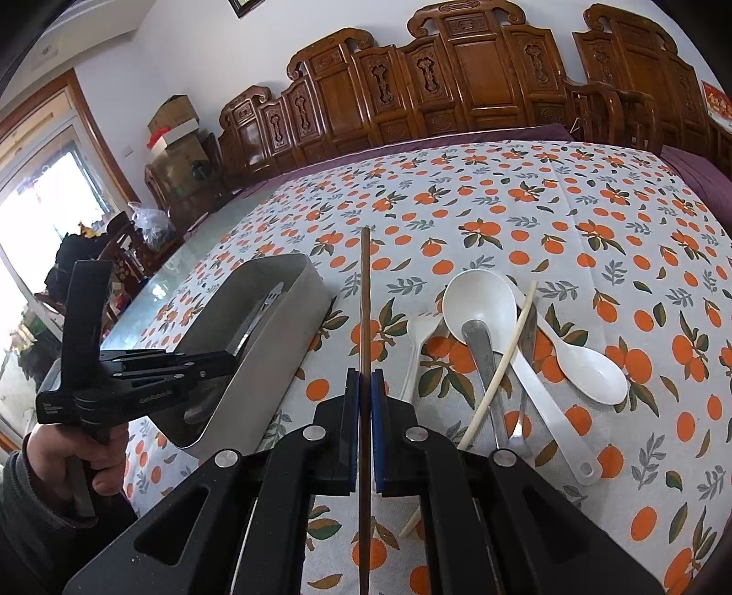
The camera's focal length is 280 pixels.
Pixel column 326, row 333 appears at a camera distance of 26.0 centimeters.
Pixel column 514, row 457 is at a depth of 6.5 centimeters.
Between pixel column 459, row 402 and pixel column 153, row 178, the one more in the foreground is pixel column 459, row 402.
